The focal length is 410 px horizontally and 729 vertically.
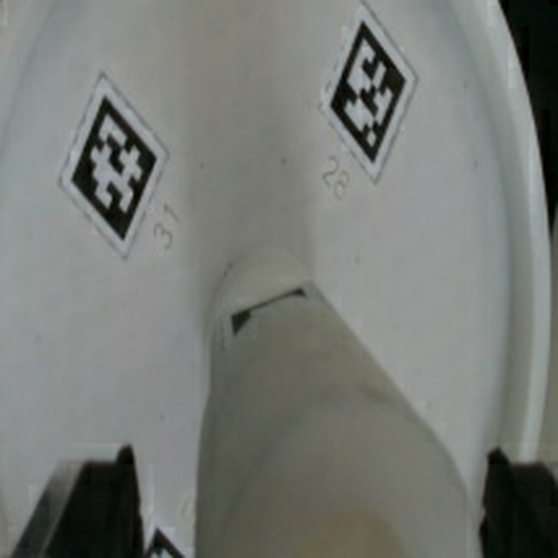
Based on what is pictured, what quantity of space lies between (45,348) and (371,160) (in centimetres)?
11.6

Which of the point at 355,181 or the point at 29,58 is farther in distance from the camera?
the point at 355,181

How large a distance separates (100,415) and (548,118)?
17.5 cm

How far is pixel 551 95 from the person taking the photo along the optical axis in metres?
0.155

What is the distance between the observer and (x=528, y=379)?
0.150m

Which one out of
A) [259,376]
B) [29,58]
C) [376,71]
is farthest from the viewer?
[376,71]

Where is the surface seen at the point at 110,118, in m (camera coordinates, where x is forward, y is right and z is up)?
(0.131, -0.053, 0.029)

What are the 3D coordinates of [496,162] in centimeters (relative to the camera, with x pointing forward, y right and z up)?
(15.1, 8.0, 2.4)

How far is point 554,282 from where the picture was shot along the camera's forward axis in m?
0.159

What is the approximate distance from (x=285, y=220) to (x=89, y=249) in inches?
2.53

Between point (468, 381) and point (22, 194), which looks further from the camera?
point (468, 381)

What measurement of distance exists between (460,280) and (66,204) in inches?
5.42

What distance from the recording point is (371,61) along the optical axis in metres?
0.143

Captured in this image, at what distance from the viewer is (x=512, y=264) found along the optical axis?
154 mm

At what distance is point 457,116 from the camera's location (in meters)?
0.148

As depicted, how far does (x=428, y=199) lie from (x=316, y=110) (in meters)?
0.046

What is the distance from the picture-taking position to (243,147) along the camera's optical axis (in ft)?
0.455

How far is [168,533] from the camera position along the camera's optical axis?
0.148m

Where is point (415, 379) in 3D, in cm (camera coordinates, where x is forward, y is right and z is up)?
(15.4, 5.1, -2.1)

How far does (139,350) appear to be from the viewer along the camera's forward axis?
14.0 centimetres

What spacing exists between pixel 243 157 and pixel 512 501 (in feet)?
0.314

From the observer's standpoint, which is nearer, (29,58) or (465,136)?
(29,58)

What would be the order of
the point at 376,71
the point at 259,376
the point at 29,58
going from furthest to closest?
the point at 376,71, the point at 29,58, the point at 259,376
